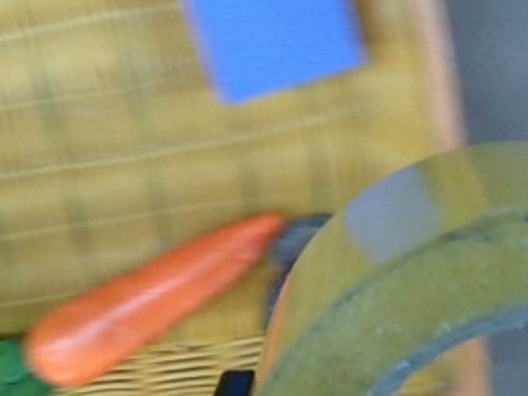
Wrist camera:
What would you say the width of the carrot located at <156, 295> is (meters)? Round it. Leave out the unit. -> 0.03
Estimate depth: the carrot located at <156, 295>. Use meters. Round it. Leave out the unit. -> 0.36
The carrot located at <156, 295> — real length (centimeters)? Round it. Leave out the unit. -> 14
